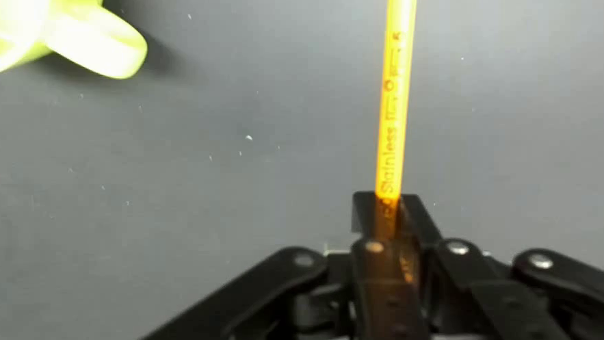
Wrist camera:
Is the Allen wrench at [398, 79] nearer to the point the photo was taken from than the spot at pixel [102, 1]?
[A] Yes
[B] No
[A]
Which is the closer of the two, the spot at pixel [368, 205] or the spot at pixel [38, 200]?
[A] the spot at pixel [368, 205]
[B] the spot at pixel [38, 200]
[A]
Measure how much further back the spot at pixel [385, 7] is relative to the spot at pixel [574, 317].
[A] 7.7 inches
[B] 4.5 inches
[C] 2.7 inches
[A]
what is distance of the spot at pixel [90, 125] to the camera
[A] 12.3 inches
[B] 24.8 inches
[A]
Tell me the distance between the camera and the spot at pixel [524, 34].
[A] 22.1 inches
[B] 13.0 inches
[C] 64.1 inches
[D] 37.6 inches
[B]
